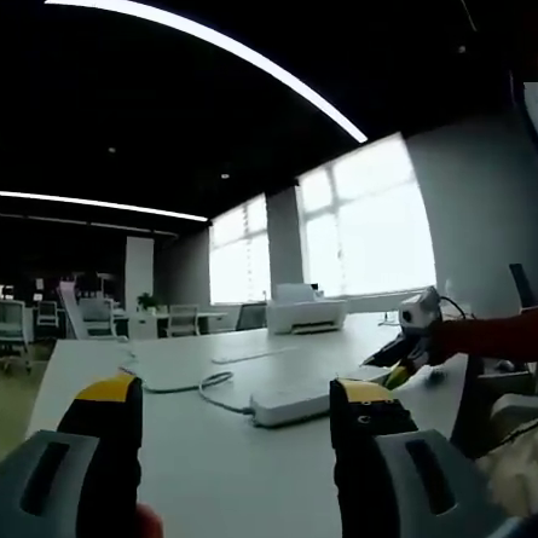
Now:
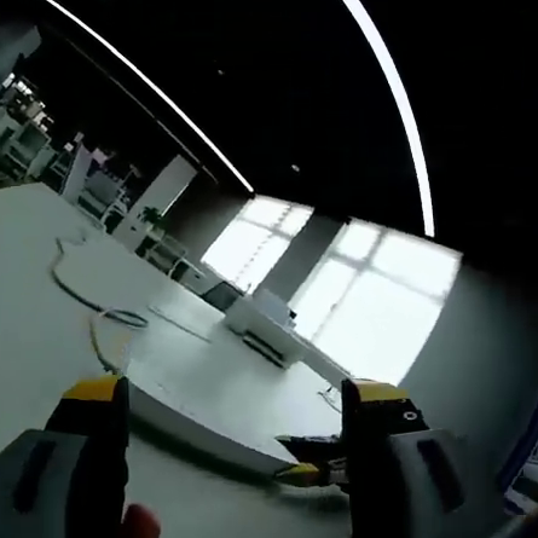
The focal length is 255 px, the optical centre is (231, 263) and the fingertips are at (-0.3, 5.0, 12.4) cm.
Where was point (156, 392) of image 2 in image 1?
[285, 399]
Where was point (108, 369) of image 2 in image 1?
[246, 413]
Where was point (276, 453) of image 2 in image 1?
[372, 375]
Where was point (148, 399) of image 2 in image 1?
[286, 407]
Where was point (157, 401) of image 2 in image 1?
[292, 404]
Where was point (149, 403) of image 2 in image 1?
[289, 409]
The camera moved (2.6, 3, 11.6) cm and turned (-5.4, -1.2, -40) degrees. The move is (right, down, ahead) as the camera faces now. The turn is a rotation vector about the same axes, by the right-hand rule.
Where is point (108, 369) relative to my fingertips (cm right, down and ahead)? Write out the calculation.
Match in image 1: (246, 413)
Lens distortion: too large to triangulate
Depth ≈ 21.5 cm
Right of the camera ≈ -12.2 cm
Down from the camera ≈ 10.5 cm
From the fingertips = (right, down, depth) − fingertips = (-12.2, 10.5, 21.5) − (-0.3, 5.0, 12.4) = (-11.9, 5.5, 9.1) cm
Between the fingers? no
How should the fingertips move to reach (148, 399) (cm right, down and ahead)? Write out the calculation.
Match in image 1: (286, 407)
Lens distortion: too large to triangulate
Depth ≈ 19.2 cm
Right of the camera ≈ -7.3 cm
Down from the camera ≈ 11.9 cm
From the fingertips = (right, down, depth) − fingertips = (-7.3, 11.9, 19.2) − (-0.3, 5.0, 12.4) = (-7.0, 6.9, 6.8) cm
Between the fingers? no
